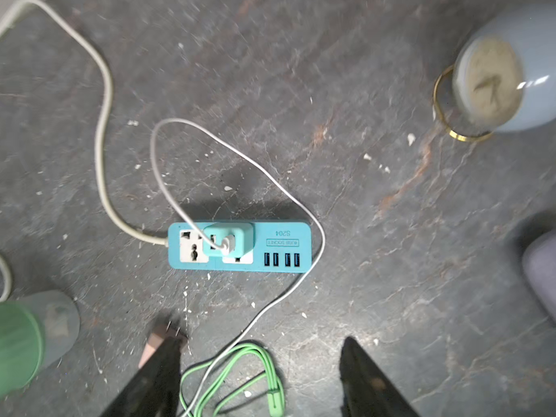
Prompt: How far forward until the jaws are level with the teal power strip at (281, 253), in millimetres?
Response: 164 millimetres

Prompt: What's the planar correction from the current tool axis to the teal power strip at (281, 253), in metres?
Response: right by 0.017 metres, down by 0.088 metres

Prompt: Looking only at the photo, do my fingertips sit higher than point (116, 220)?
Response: no

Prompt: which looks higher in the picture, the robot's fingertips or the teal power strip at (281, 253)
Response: the teal power strip at (281, 253)

